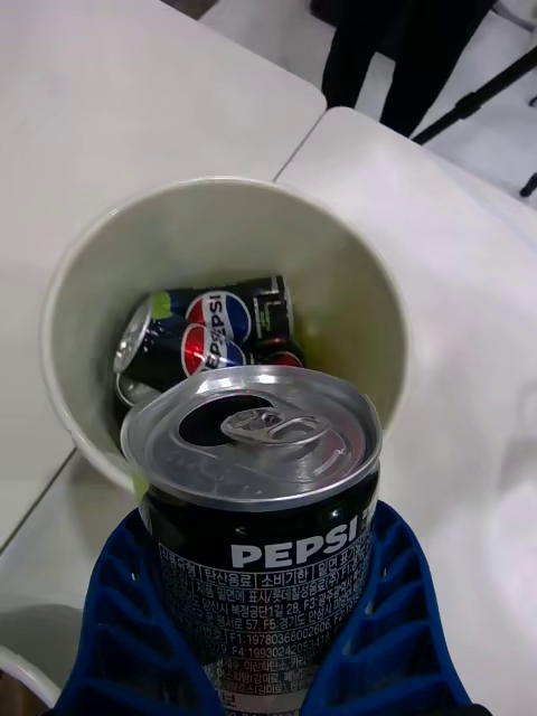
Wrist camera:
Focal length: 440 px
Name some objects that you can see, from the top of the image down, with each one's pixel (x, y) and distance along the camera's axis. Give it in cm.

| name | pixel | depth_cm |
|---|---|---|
| black tripod | [471, 103] | 114.1 |
| white bucket | [350, 322] | 31.4 |
| white bucket | [43, 695] | 17.0 |

